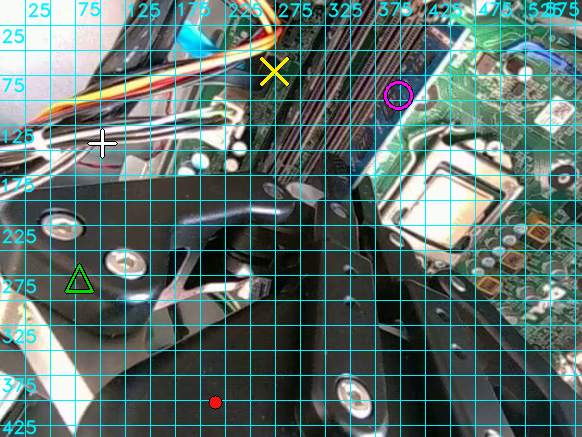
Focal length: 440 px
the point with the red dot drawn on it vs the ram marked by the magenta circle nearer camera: point with the red dot drawn on it
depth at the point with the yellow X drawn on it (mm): 167
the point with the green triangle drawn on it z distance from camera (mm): 69
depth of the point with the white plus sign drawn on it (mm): 138
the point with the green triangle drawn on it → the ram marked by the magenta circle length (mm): 121
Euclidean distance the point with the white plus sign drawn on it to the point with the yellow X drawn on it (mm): 68
